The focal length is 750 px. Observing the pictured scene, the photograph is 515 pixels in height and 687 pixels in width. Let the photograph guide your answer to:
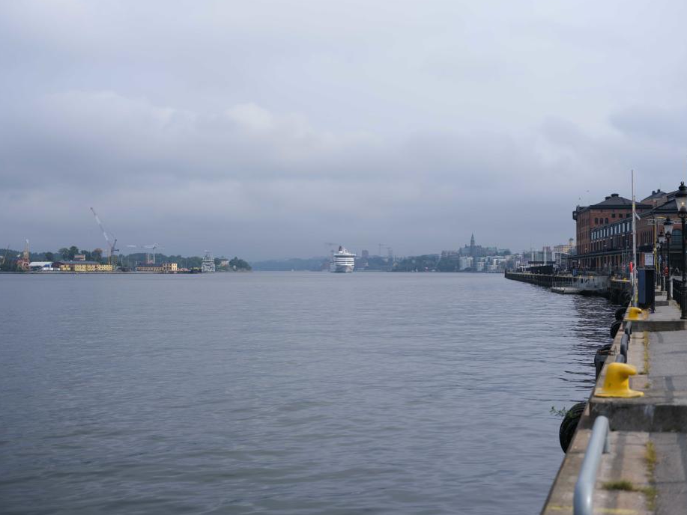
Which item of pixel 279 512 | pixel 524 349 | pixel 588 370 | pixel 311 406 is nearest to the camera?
pixel 279 512

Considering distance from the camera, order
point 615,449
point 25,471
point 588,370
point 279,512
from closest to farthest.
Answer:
point 615,449, point 279,512, point 25,471, point 588,370

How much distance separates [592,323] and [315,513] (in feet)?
165

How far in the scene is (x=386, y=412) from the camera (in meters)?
23.3

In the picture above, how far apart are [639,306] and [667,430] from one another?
29.6m

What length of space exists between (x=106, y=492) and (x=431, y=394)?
525 inches

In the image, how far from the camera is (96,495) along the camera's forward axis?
51.3 feet

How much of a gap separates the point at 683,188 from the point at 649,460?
929 inches

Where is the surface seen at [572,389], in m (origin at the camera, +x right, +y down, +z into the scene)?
(8.28, 4.80, 27.12)

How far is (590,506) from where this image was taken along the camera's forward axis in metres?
5.71

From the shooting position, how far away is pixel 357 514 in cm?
1425

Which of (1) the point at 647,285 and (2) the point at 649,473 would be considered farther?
(1) the point at 647,285

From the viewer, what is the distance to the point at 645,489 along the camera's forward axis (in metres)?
8.59

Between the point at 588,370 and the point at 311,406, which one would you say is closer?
the point at 311,406

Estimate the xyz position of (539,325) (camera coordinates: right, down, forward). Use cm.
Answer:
(1527, 534, 5824)

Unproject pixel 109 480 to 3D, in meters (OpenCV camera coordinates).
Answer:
(-5.18, 4.94, 16.60)

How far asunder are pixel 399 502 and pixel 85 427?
11081 mm

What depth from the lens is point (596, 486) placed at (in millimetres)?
8719

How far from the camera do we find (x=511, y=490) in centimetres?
1537

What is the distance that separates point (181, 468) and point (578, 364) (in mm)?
22460

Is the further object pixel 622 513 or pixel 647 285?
pixel 647 285

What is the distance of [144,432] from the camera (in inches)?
830

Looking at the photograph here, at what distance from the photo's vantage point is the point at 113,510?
14.7 m
